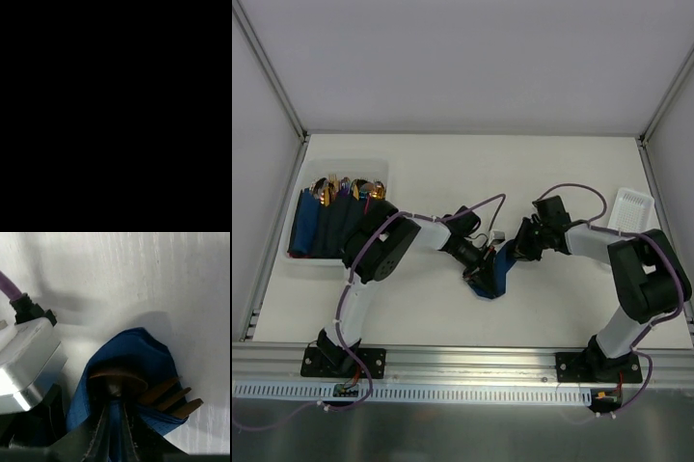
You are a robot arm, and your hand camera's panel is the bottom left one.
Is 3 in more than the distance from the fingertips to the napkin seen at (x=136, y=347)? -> Yes.
